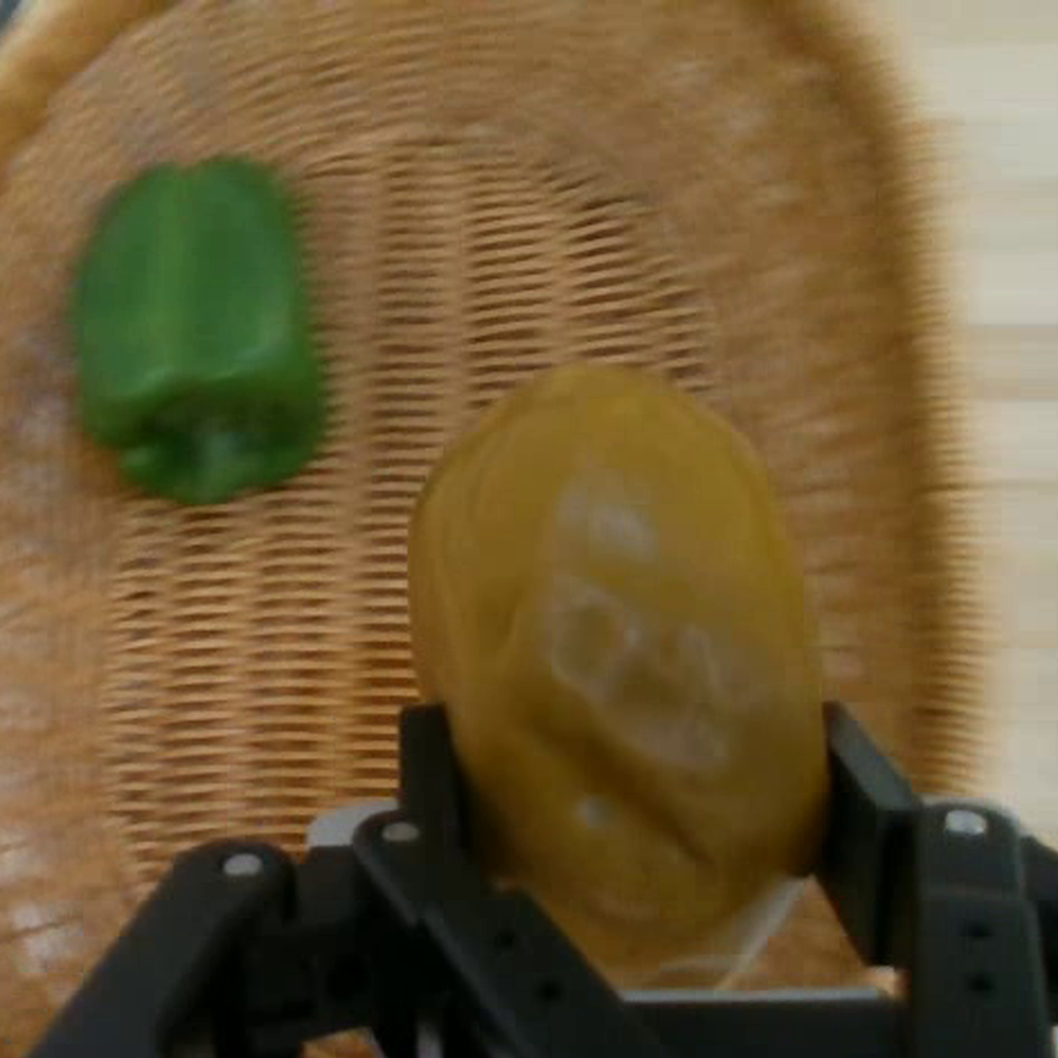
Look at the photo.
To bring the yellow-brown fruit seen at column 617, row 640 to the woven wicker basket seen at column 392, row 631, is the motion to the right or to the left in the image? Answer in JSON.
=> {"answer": "left"}
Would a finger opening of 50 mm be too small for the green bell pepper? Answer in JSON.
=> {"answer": true}
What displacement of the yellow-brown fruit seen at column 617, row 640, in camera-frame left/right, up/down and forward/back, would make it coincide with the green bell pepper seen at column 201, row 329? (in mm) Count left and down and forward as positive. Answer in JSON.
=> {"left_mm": 70, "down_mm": -63, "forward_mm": 183}
